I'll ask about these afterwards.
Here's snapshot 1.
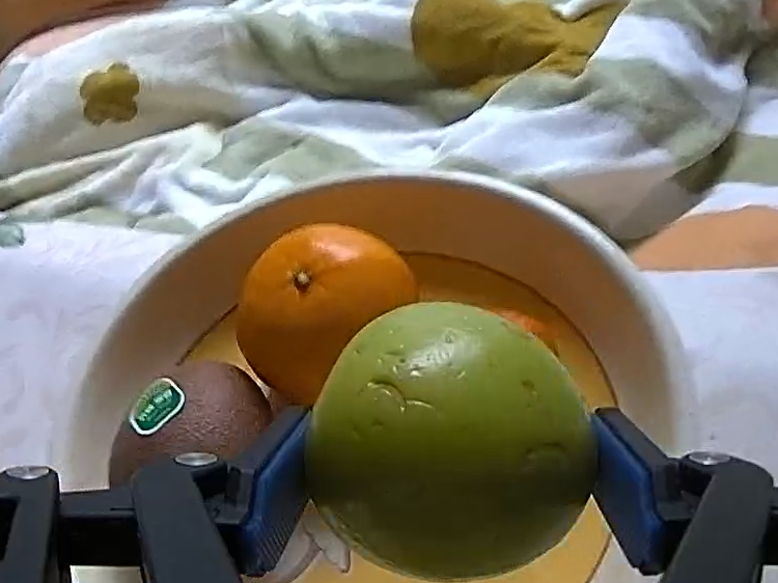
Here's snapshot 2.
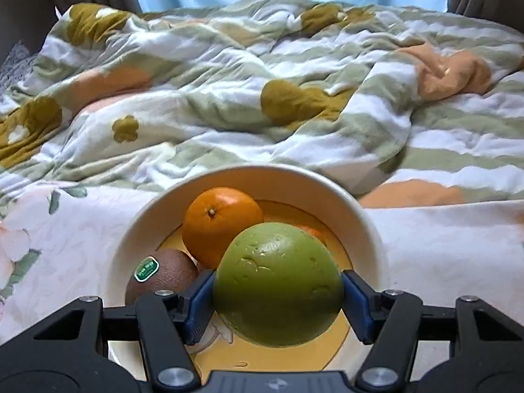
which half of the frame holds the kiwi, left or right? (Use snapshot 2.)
Left.

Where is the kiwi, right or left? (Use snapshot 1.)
Left.

